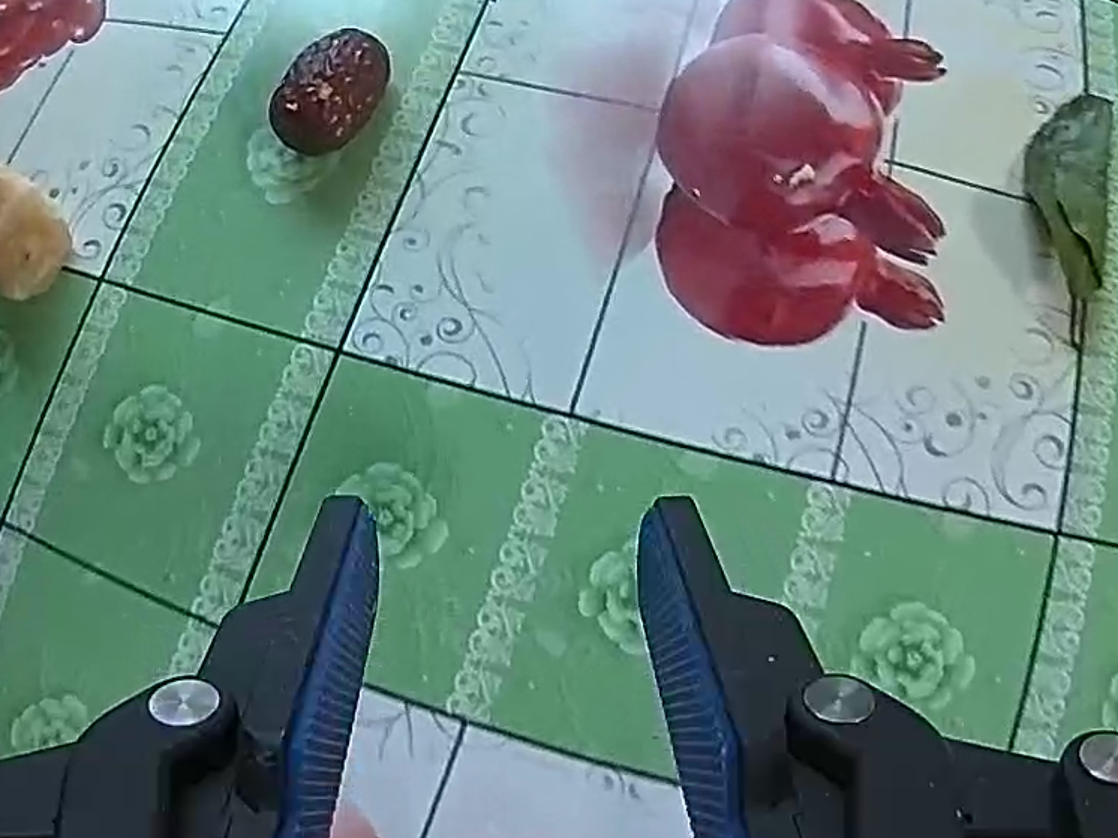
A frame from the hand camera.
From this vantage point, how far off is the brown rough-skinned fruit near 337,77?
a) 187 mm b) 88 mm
a)

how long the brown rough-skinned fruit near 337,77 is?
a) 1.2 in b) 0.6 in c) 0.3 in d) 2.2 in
a)

